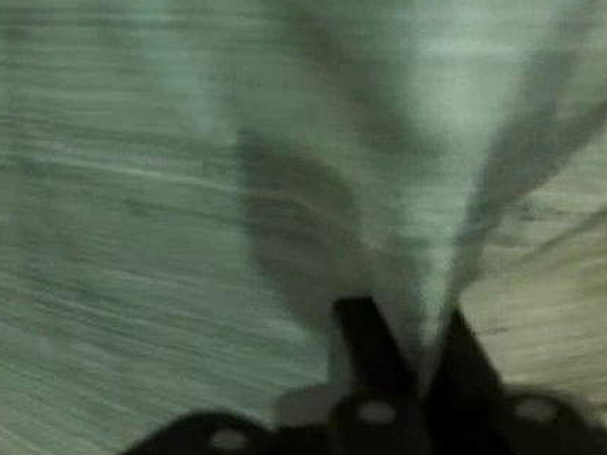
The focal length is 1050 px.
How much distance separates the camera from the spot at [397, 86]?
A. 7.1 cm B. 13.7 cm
B
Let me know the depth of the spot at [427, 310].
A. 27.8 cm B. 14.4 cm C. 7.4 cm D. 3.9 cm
B
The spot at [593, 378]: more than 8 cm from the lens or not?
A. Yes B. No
A
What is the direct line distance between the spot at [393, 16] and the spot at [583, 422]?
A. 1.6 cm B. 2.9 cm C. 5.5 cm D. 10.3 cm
C
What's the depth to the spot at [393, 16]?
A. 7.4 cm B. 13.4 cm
B
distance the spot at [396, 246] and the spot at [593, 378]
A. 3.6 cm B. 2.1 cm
A
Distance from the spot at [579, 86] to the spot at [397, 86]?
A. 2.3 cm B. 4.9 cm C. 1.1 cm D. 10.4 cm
A
